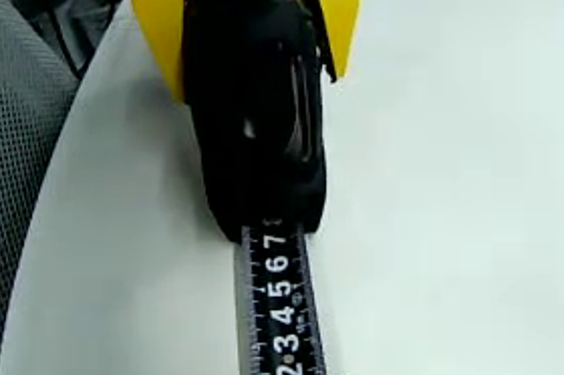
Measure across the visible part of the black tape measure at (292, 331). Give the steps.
Actual span ≈ 2.3 cm
Edge pixels: (248, 337), (318, 329)
Span in pixels = √((318 − 248)² + (337 − 329)²) = 70 px
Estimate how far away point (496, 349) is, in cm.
13.1
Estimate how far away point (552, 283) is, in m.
0.14
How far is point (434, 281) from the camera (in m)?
0.15
